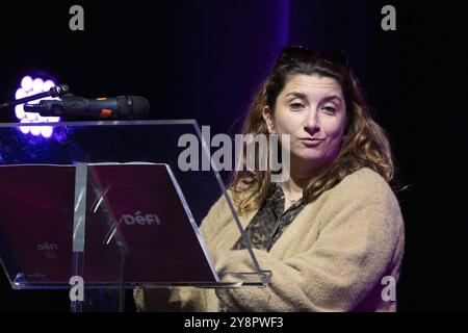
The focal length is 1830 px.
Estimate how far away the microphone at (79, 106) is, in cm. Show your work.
Opposite edges: (23, 105), (150, 107)
Actual size across the view ≈ 28.4 cm
Apparent size = sqrt((150 - 23)^2 + (107 - 105)^2) = 127 px
Distance = focal length * actual size / apparent size = 1830 * 28.4 / 127 = 409.2 cm
